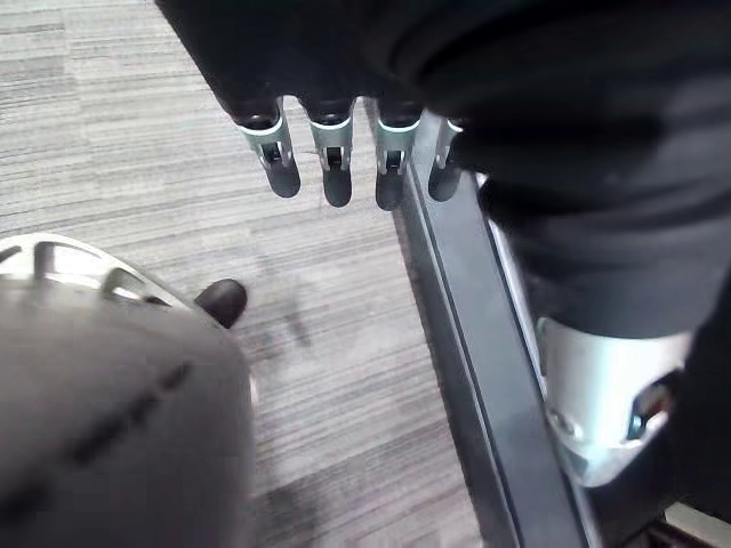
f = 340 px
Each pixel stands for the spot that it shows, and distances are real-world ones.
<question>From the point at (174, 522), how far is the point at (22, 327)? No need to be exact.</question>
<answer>100 millimetres.</answer>
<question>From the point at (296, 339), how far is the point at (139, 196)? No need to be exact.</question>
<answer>324 millimetres.</answer>
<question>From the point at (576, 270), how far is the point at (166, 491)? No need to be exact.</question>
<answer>131 millimetres.</answer>
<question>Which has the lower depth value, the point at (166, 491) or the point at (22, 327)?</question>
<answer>The point at (166, 491).</answer>
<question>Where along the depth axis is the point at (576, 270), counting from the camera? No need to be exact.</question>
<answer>65 millimetres.</answer>
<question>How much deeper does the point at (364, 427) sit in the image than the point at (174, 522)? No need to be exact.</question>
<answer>483 millimetres.</answer>
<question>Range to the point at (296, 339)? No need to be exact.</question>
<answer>576 millimetres.</answer>
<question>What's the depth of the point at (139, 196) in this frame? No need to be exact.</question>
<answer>534 millimetres.</answer>
